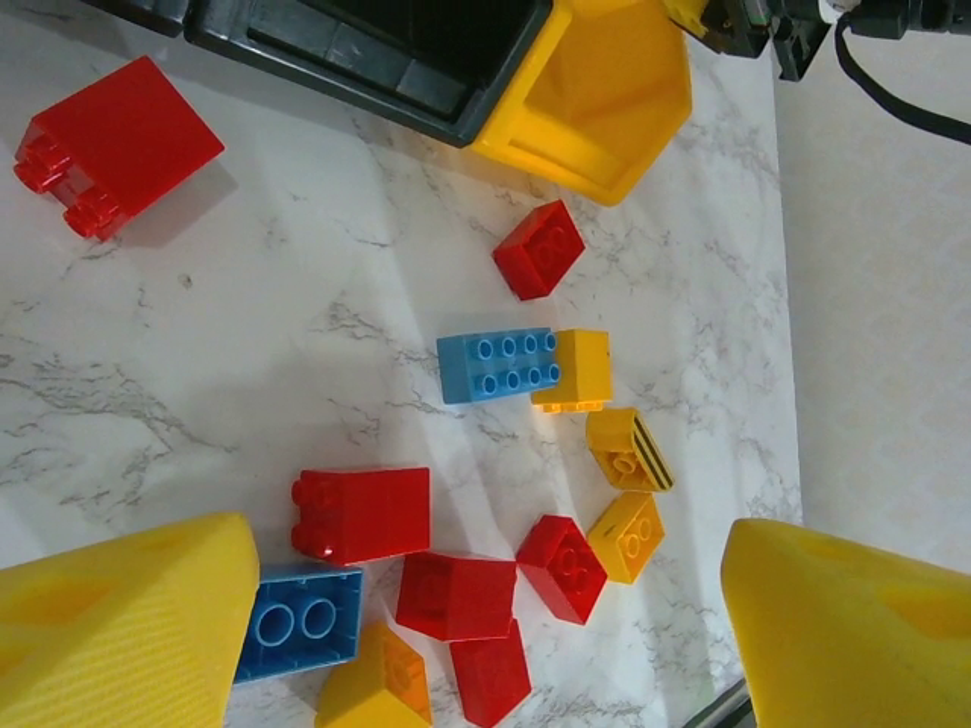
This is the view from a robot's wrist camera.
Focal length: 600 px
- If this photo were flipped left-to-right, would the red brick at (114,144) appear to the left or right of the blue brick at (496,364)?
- right
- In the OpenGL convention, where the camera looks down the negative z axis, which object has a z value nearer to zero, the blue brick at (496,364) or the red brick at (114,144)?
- the red brick
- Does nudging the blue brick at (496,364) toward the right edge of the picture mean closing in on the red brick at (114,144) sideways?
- no
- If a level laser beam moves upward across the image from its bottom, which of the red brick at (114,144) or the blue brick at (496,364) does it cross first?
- the blue brick
